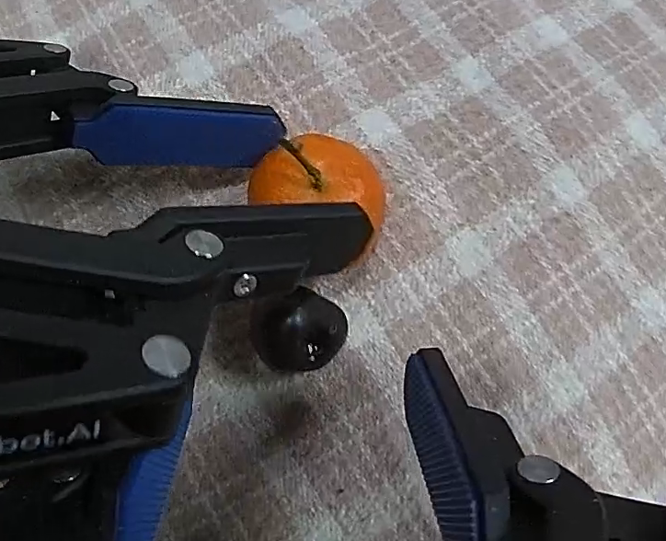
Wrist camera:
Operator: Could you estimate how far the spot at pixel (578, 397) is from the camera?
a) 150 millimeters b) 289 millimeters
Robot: a
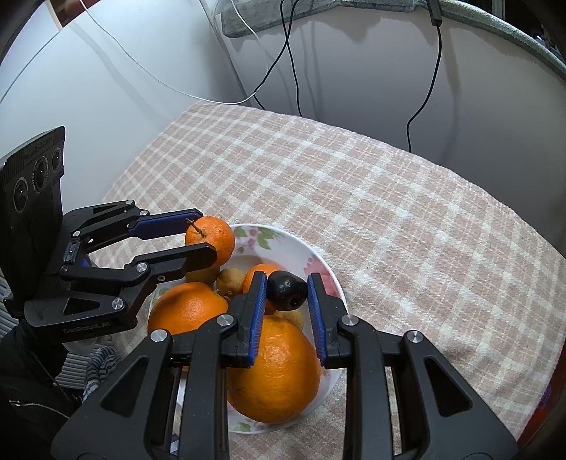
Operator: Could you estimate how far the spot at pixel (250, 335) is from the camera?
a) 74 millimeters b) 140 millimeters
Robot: a
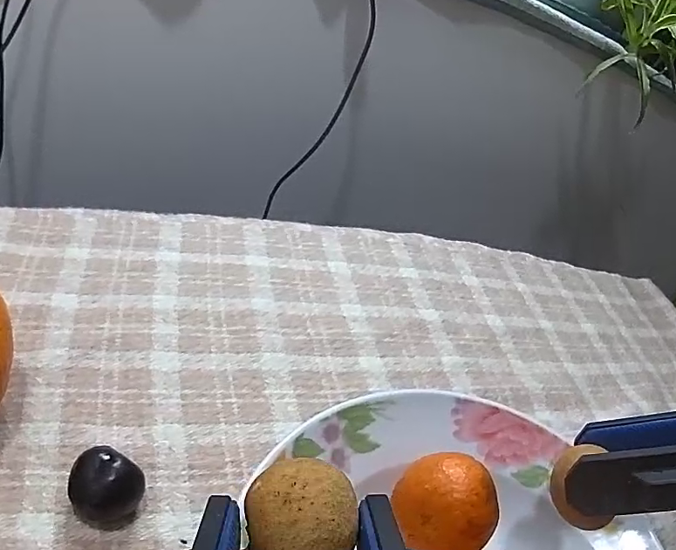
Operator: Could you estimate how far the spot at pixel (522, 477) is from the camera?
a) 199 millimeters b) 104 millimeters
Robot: a
